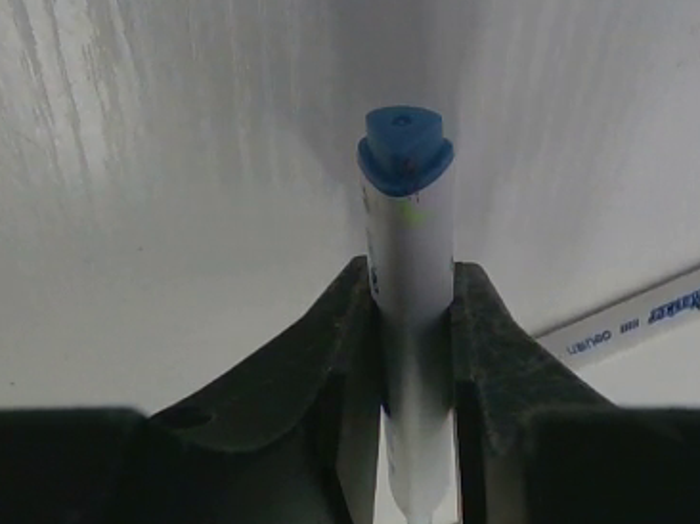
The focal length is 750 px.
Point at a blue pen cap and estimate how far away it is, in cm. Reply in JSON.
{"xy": [406, 150], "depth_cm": 10.2}
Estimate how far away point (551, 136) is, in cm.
15.3
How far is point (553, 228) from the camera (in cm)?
17.3
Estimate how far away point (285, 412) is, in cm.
7.6
